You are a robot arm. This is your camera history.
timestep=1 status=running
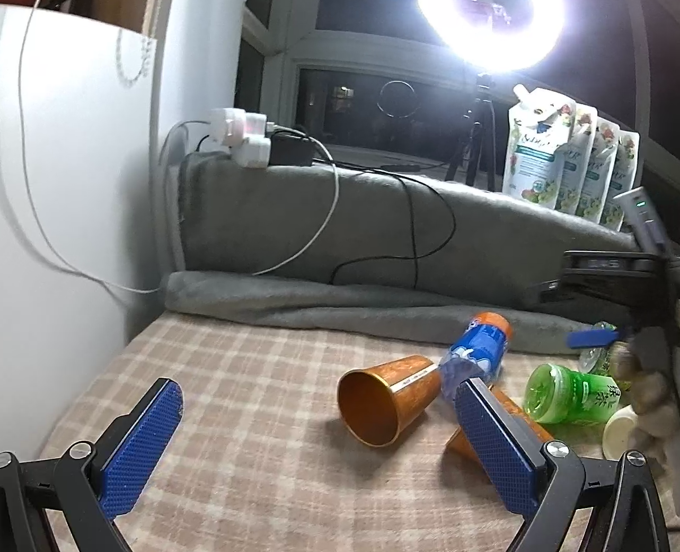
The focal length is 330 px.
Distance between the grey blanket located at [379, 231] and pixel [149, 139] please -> about 0.355 m
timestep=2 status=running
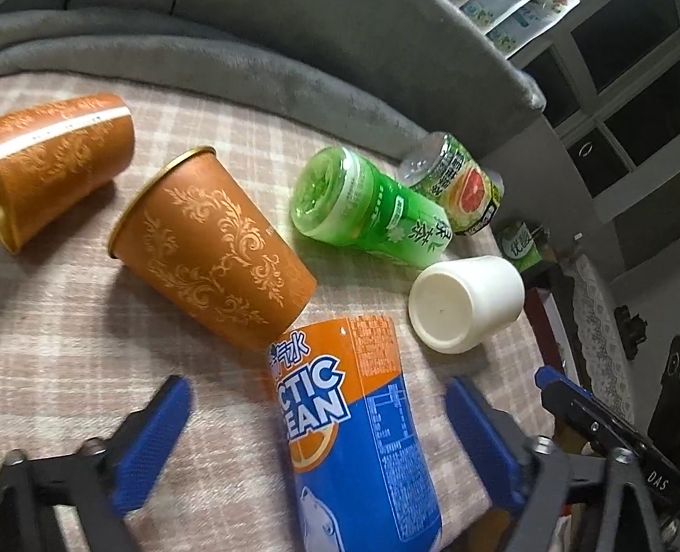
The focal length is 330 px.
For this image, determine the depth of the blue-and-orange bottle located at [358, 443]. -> about 0.115 m
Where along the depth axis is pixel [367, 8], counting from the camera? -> about 0.236 m
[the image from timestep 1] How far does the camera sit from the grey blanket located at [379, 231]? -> about 0.416 m
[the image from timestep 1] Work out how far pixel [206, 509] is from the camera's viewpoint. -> about 0.176 m
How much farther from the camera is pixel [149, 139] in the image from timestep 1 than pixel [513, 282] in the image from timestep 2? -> 0.131 m
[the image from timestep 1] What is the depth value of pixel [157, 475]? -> about 0.190 m
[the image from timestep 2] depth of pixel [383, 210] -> about 0.209 m
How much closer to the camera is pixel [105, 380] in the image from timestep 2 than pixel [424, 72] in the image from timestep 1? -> 0.847 m
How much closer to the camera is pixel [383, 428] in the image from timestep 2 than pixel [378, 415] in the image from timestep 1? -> 0.169 m
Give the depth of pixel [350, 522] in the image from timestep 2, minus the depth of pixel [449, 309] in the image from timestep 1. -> -0.318 m
